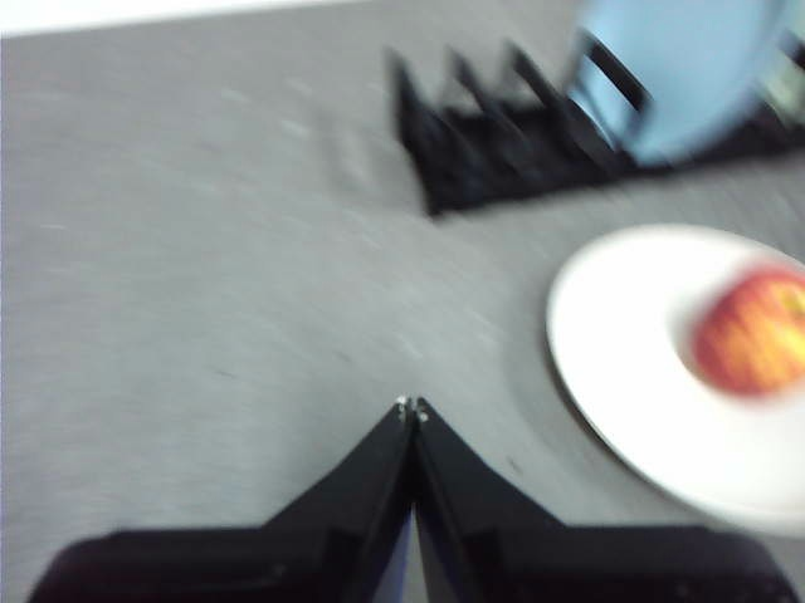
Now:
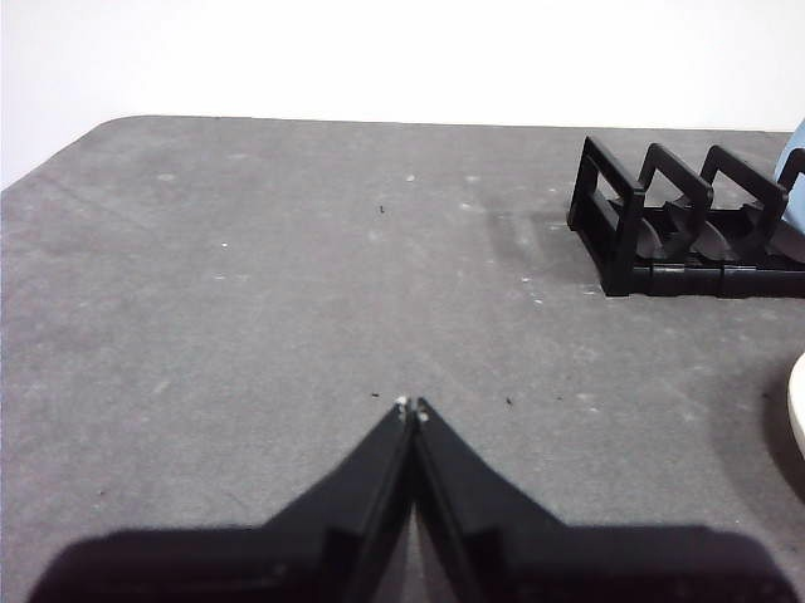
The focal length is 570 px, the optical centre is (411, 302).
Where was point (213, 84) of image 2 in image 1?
out of view
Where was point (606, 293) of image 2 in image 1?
[426, 217]
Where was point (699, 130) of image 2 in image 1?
out of view
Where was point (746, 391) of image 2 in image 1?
[534, 300]
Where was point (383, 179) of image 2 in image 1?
[201, 105]
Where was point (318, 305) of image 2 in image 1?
[160, 292]
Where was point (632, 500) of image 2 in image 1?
hidden
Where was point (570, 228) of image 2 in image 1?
[395, 140]
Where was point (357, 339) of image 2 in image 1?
[204, 323]
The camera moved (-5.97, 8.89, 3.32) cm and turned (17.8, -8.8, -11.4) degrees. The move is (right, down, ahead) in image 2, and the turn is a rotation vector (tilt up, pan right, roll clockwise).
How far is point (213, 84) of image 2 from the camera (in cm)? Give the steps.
In image 1: out of view, so can't triangulate
Estimated depth: about 72.1 cm
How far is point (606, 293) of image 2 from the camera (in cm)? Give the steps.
In image 1: (426, 217)
Lens distortion: small
Corrected for the turn = (426, 217) rotated by (-17.8, 8.8, 11.4) degrees = (514, 409)
Parallax in y = 409 - 293 = 116 px
Pixels from centre = 409 - 302 = 107 px
Depth = (focal length * move down - pixels from centre * move ahead) / parallax = (570 * 8.89 - 107 * 3.32) / 116 = (5067.3 - 355.24) / 116 = 4712.06 / 116 = 40.6 cm
